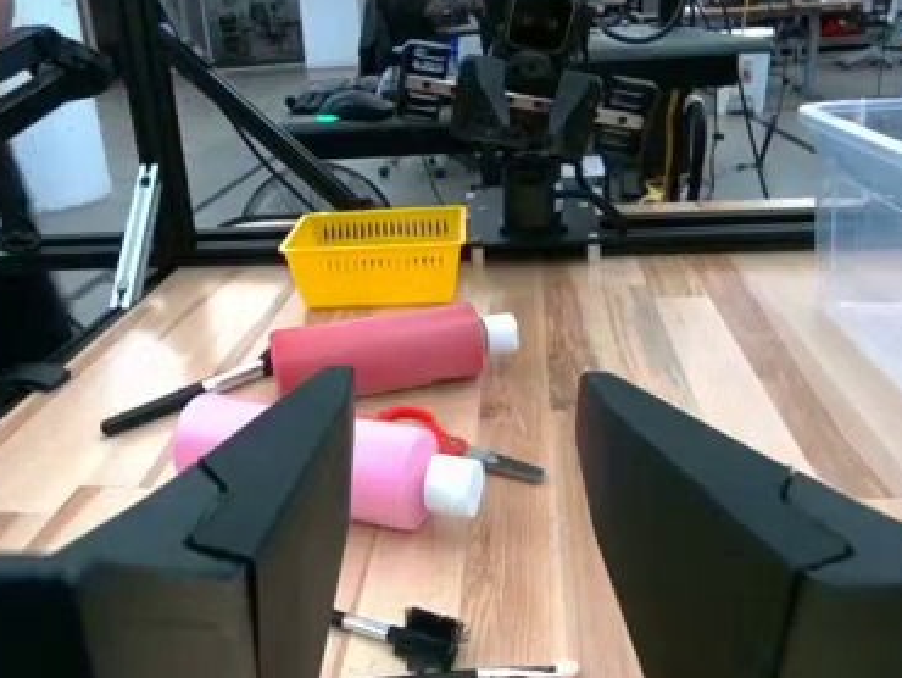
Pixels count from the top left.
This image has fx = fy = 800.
Straight-line from the fingertips, is the white cap near (454, 471) at most 0.1 m away?
(a) No
(b) Yes

(a)

Gripper needs to line up with the red-handled scissors. Right or left?
(a) right
(b) left

(a)

Where the pink bottle near (405, 349) currently is, that's where the red-handled scissors near (508, 469) should go; what's the move in the camera's left/right, up/down and forward/back directions?
(a) 0.054 m left; 0.056 m down; 0.079 m forward
(b) 0.054 m left; 0.056 m up; 0.079 m forward
(c) 0.054 m right; 0.056 m up; 0.079 m forward
(d) 0.054 m right; 0.056 m down; 0.079 m forward

(b)

